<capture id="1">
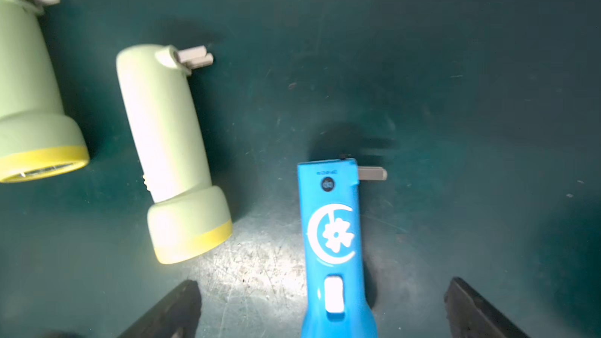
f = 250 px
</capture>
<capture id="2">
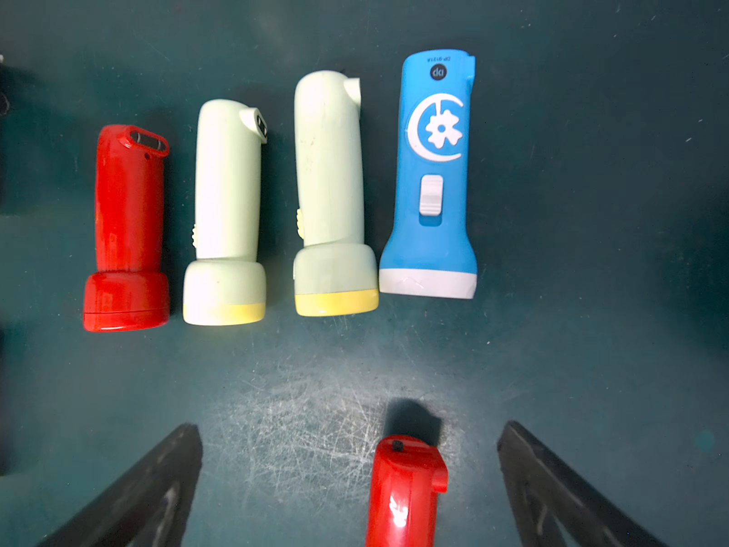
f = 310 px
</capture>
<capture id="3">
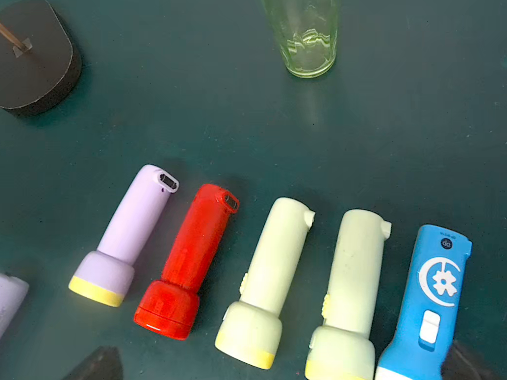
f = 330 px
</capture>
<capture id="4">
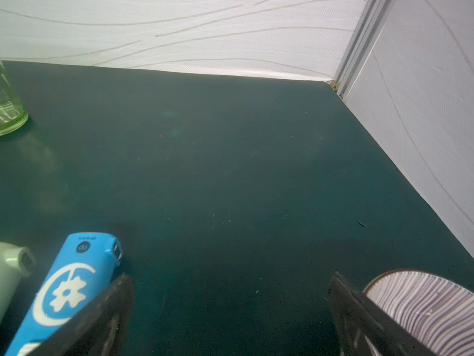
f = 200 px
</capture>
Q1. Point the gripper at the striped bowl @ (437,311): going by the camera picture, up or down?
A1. down

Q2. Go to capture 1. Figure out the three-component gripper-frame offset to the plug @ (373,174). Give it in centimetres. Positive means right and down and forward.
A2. 3.7, -0.2, 7.9

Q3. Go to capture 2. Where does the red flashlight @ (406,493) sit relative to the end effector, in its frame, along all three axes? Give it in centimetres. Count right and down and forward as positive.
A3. 3.0, 7.3, 2.7

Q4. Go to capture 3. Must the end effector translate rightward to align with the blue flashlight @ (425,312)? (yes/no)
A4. yes

